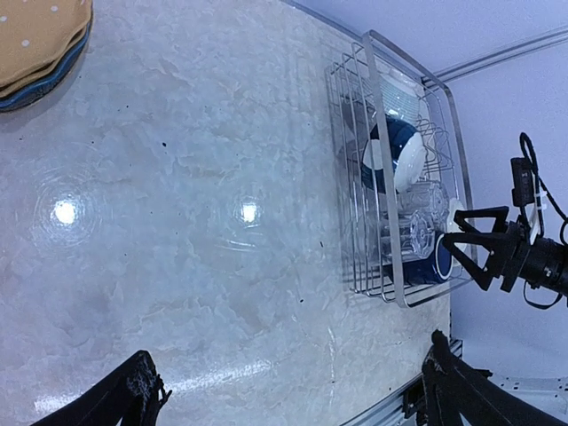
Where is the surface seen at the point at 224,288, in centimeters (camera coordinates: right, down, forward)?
(-6.7, 8.2, 33.2)

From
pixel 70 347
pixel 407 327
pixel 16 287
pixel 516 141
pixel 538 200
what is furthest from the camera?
pixel 516 141

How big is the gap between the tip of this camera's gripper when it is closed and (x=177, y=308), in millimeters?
235

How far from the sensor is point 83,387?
0.222m

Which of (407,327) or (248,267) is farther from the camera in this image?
(407,327)

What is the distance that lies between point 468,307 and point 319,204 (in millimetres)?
565

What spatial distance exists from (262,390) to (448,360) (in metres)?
0.323

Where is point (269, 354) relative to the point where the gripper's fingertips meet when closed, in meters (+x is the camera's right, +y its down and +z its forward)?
(-0.021, 0.120, 0.261)

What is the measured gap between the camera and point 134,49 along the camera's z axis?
29.6 centimetres

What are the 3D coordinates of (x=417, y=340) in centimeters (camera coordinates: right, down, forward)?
(27.2, 26.0, 57.0)

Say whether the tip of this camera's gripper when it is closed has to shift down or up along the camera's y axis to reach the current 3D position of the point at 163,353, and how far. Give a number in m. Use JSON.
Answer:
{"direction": "down", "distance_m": 0.091}

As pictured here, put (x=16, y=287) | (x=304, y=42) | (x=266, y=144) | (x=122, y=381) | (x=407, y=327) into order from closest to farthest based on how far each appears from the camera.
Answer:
(x=122, y=381)
(x=16, y=287)
(x=266, y=144)
(x=304, y=42)
(x=407, y=327)

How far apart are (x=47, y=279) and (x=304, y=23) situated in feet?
1.744

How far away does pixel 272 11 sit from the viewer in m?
0.437

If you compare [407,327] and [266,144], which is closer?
[266,144]

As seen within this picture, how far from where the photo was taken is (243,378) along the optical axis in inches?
12.94

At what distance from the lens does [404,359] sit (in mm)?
532

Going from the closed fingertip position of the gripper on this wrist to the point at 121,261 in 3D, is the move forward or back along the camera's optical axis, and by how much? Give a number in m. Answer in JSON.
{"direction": "forward", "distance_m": 0.175}

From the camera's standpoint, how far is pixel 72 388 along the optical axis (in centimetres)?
21.5

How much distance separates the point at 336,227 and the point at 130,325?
306 millimetres

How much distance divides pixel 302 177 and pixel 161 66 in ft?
0.762

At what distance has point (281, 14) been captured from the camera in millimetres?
450

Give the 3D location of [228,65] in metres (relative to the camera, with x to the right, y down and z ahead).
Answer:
(-0.074, -0.193, 0.373)

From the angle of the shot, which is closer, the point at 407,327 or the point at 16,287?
the point at 16,287

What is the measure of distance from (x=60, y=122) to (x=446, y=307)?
2.656ft

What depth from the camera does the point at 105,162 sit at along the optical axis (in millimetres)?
269

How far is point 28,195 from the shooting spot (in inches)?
8.62
